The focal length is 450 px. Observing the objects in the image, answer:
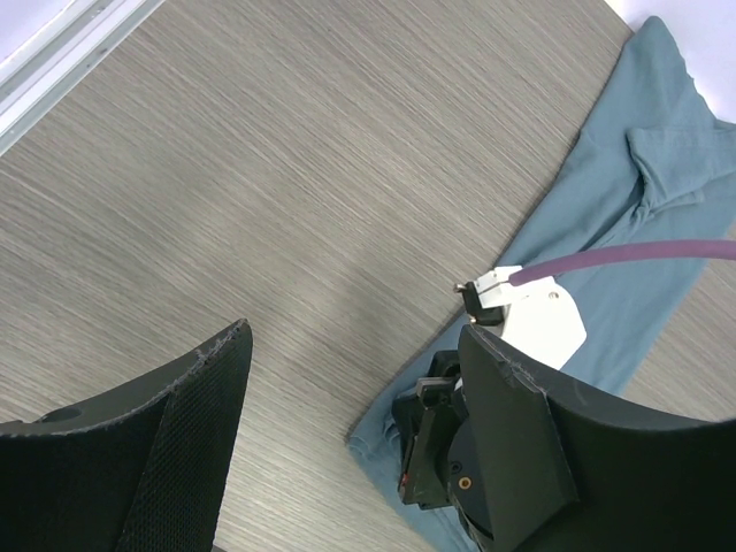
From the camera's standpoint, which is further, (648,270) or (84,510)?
(648,270)

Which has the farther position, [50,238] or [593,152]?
[593,152]

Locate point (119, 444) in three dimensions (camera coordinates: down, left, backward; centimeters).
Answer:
(2.5, 3.7, -6.7)

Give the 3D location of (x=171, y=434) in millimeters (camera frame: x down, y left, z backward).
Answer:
(30, 38, -86)

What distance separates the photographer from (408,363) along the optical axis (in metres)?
0.384

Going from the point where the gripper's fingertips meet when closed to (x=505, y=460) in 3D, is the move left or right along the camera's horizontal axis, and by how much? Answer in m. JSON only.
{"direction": "right", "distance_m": 0.035}

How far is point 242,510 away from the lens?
0.321 metres

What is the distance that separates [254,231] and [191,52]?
0.496 feet

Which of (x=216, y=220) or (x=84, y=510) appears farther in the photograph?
(x=216, y=220)

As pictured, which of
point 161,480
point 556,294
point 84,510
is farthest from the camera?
point 556,294

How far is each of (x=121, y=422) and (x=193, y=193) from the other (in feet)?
0.973

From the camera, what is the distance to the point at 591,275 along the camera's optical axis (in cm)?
46.7

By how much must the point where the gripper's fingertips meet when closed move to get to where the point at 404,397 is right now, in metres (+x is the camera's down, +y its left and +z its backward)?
(0.069, -0.029, -0.181)

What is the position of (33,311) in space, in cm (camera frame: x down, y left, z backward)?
(2.1, 21.9, -29.2)

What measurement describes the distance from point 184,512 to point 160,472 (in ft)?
0.058

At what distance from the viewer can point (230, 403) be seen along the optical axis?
4.89 inches

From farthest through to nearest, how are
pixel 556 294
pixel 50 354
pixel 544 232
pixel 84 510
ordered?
pixel 544 232
pixel 50 354
pixel 556 294
pixel 84 510

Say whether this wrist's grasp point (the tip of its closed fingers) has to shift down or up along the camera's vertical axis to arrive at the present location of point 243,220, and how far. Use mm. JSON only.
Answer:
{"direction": "up", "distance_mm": 63}

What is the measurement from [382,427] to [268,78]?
0.302 metres

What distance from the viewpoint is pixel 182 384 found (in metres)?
0.092

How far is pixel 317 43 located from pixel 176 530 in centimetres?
40.0

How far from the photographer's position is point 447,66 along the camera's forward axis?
1.456 ft

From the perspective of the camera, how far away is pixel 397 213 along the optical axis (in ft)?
1.313

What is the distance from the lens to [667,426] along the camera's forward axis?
2.51 inches

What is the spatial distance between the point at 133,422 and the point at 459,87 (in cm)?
44.8

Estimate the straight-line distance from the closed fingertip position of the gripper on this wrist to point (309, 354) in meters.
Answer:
0.213

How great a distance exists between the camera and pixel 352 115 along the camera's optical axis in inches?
15.65
